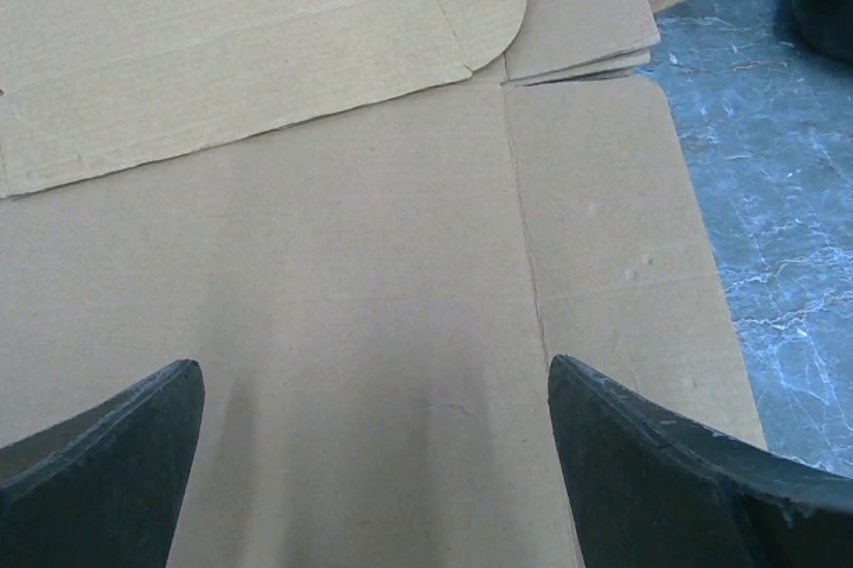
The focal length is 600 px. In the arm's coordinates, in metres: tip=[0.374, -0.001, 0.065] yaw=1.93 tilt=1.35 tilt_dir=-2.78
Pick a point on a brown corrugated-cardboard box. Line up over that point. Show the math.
Brown corrugated-cardboard box: pixel (448, 234)
Going straight down, the gripper lands at: (372, 416)
Error right in the picture ≈ 0.026 m
Error up in the picture ≈ 0.064 m
Picture right, in the arm's axes = (cos(yaw), sin(yaw)) = (cos(1.93), sin(1.93)) = (-0.352, 0.936)
Picture up, in the arm's axes = (-sin(yaw), cos(yaw)) = (-0.936, -0.352)
Move = error right × picture right + error up × picture up = 0.026 × (-0.352, 0.936) + 0.064 × (-0.936, -0.352) = (-0.069, 0.002) m
New position = tip + move = (0.374, -0.001) + (-0.069, 0.002) = (0.305, 0.001) m
Distance to move = √((-0.069)² + 0.002²) = 0.069 m
Lined up to begin with (within 0.02 m)? 0.069 ≥ 0.02, so no
